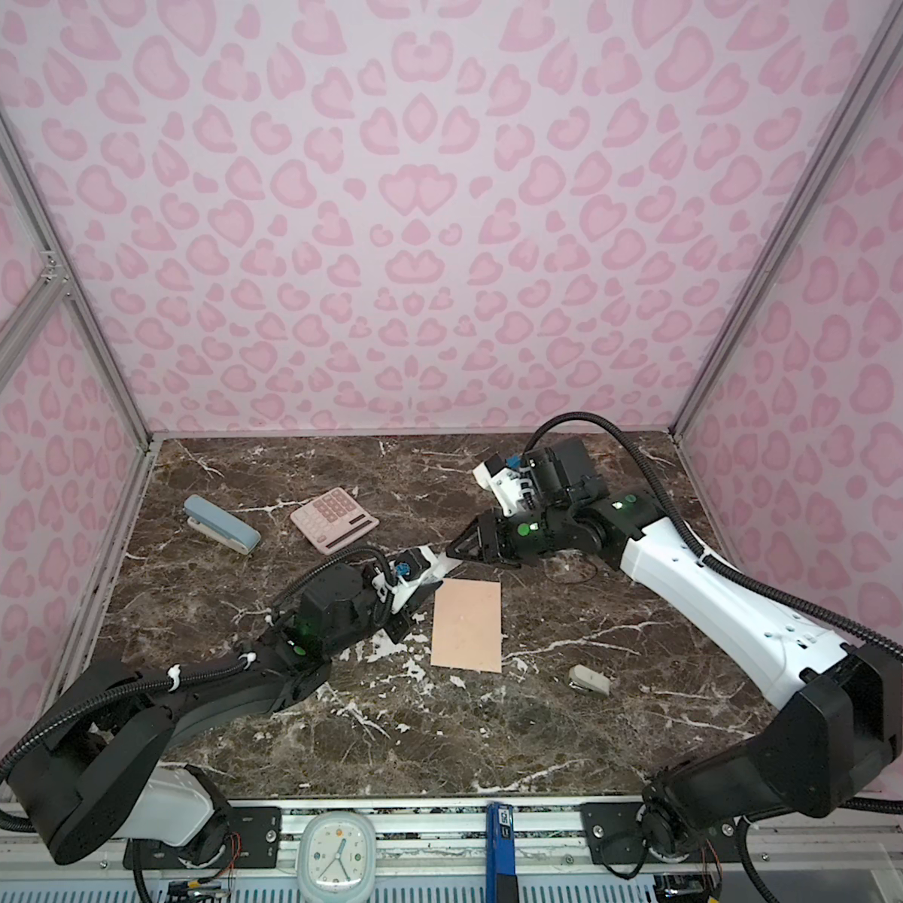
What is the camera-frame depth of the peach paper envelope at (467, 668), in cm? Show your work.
Real span ≈ 11.1 cm
Opposite edges: (432, 663), (502, 673)
Apparent span = √((502 - 432)² + (673 - 663)²) = 71 px
Focal length ≈ 560 px
Distance from the camera = focal length × real span / apparent span = 560 × 11.1 / 71 = 87.5 cm
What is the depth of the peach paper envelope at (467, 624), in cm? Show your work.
Real span ≈ 15.8 cm
Opposite edges: (467, 579), (467, 669)
Apparent span = 669 - 579 = 90 px
Distance from the camera = focal length × real span / apparent span = 560 × 15.8 / 90 = 98.3 cm
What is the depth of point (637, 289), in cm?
101.6
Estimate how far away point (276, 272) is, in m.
0.992
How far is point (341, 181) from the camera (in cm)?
87.8
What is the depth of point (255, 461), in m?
1.188
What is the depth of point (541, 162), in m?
0.862
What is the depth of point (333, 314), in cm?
105.7
